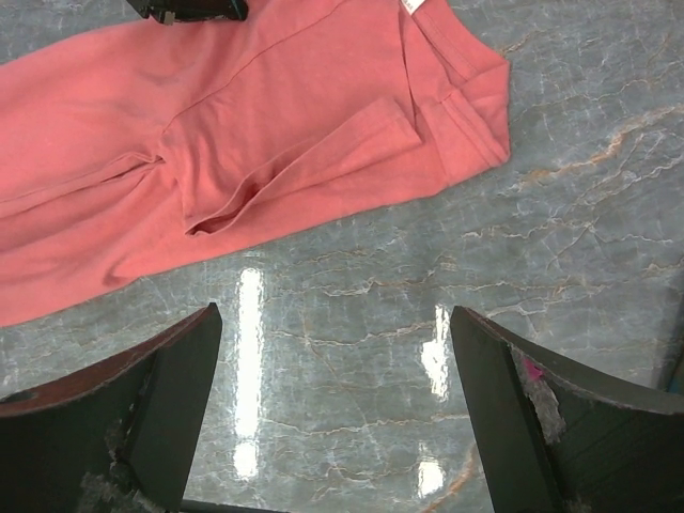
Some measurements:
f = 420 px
### Give me the range from the camera to the point at column 92, row 351. Answer in inches.
14.1 inches.

### How far is the point at column 300, row 17 from me, looking through this camera? Answer in inches.
13.7 inches.

### Depth estimate for the point at column 609, row 276, please. Answer in inches.
12.2 inches.

### Relative to the camera, is the point at column 107, row 397 nearer than the point at column 221, row 76? (yes/no)
Yes.

### Are the camera and the point at column 52, row 218 separated by more than 20 inches? (yes/no)
No.

